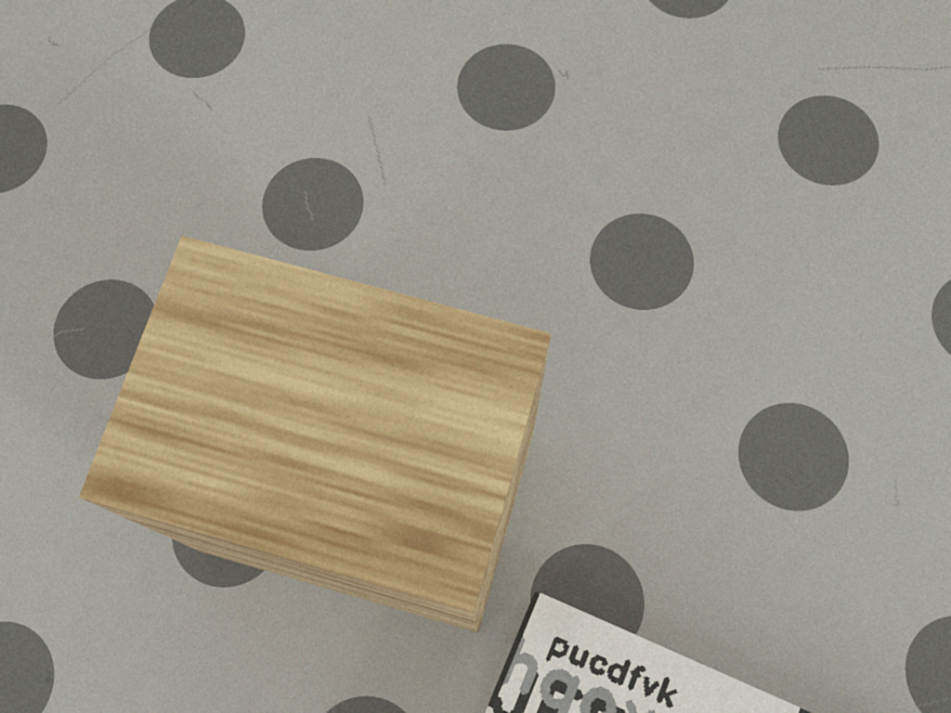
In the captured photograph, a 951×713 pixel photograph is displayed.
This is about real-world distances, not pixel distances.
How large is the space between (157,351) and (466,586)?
0.060m

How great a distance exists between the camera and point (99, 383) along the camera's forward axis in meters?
0.237

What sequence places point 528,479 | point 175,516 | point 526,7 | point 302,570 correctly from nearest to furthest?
point 175,516 → point 302,570 → point 528,479 → point 526,7

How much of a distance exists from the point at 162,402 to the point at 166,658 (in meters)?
0.081

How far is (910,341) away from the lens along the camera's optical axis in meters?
0.238

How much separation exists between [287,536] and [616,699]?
3.10 inches

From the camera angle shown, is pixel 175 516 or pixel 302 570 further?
pixel 302 570

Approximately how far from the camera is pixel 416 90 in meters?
0.258

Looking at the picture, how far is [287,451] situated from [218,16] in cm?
14.8

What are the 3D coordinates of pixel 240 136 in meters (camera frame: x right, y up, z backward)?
(-0.057, 0.053, -0.255)

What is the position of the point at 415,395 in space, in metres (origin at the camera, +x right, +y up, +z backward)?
(-0.009, -0.006, -0.163)

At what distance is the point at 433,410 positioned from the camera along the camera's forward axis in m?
0.162

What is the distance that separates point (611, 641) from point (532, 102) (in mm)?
128

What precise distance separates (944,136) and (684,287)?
0.244 feet

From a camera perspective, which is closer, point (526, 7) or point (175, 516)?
point (175, 516)

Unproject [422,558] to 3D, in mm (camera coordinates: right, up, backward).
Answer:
(-8, -30, -156)

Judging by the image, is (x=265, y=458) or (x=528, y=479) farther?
(x=528, y=479)

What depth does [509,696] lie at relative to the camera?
7.87 inches

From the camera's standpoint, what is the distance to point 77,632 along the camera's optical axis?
22.1 centimetres

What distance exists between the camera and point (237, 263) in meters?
0.170

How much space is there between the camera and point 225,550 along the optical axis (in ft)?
0.626

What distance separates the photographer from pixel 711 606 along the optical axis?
0.727 ft

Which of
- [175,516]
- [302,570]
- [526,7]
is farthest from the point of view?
[526,7]
